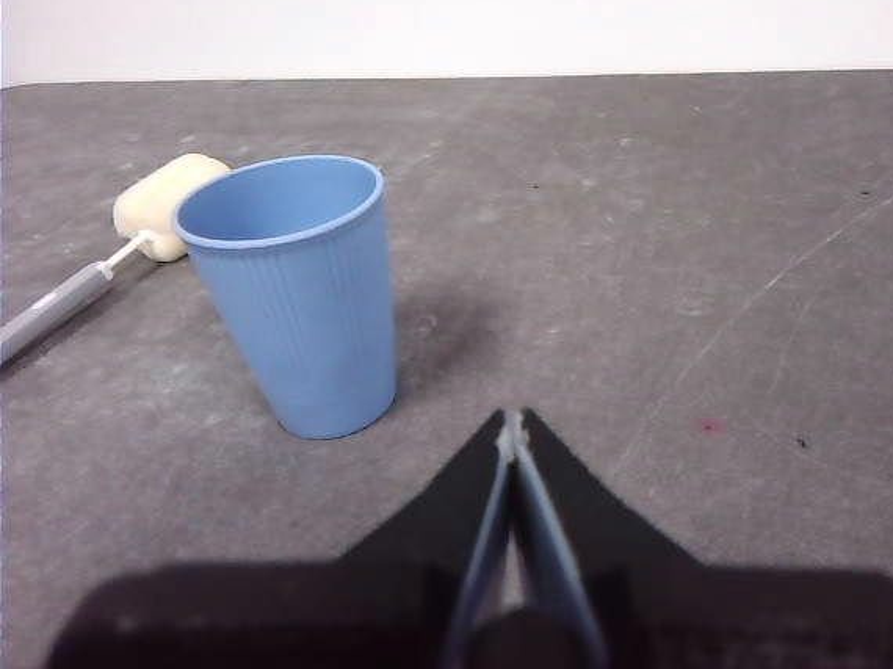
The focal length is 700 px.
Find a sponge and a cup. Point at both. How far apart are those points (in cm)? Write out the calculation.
Sponge: at (144, 207), depth ≈ 44.5 cm
Cup: at (307, 309), depth ≈ 27.2 cm
Difference in the image plane ≈ 16.3 cm
Depth difference = 44.5 - 27.2 = 17.3 cm
Distance = sqrt(difference in the image plane^2 + depth difference^2) = sqrt(16.3^2 + 17.3^2) = 23.8 cm
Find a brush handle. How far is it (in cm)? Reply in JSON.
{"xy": [91, 281], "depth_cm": 41.4}
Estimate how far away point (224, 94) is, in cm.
79.7
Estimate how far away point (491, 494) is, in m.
0.09
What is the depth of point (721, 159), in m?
0.53
